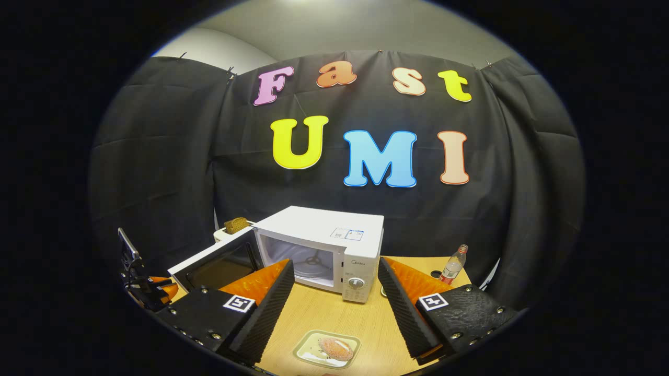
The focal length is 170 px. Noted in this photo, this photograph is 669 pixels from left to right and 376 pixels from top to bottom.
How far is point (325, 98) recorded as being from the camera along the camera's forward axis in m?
0.73

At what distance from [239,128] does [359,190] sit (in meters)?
0.85

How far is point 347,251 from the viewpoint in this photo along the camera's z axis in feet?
1.16

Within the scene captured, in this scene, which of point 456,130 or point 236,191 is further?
point 236,191

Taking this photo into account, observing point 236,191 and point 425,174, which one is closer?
point 425,174

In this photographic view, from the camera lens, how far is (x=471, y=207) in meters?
0.64

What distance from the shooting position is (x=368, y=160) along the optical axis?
736 mm

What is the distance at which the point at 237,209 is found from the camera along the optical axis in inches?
36.49

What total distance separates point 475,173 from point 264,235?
991 millimetres

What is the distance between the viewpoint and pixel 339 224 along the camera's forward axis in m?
0.52

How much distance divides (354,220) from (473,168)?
0.67 m

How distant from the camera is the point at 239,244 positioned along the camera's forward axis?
41.5 centimetres

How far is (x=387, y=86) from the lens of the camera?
66.0 centimetres

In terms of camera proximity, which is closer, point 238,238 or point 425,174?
point 238,238

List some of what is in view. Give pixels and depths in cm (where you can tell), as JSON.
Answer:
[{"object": "plate", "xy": [308, 351]}, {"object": "microwave", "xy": [334, 235], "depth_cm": 44.1}, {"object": "bun", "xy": [337, 349]}]

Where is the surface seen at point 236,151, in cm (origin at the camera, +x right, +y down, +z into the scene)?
(-61.4, -28.1, 88.0)

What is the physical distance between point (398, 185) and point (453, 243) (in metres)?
0.48

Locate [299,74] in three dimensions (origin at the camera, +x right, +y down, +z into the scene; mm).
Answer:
(-213, -780, 737)
